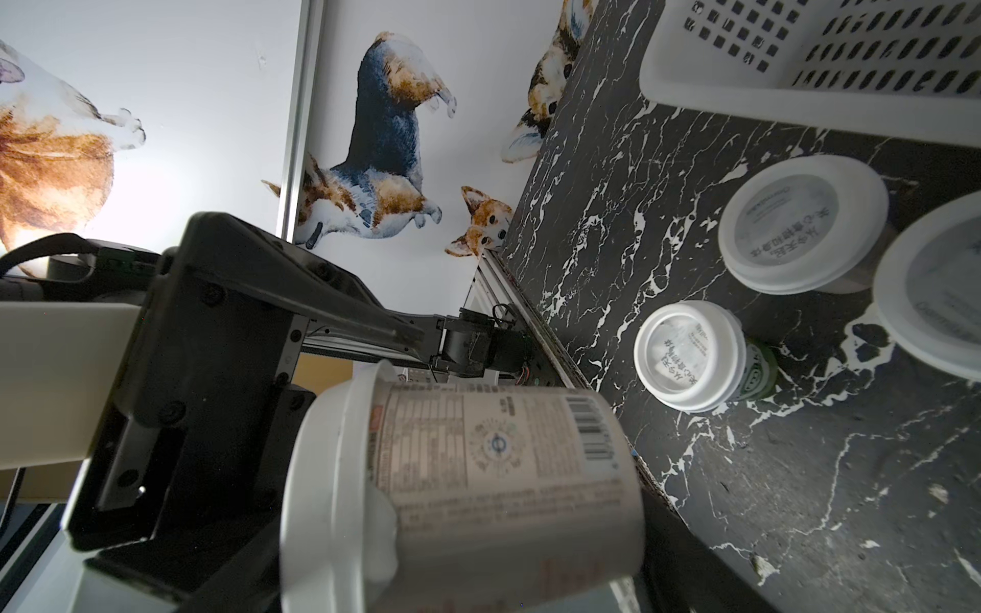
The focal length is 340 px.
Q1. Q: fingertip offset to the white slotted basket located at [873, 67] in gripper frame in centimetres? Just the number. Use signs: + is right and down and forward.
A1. [26.0, -12.0, 20.8]

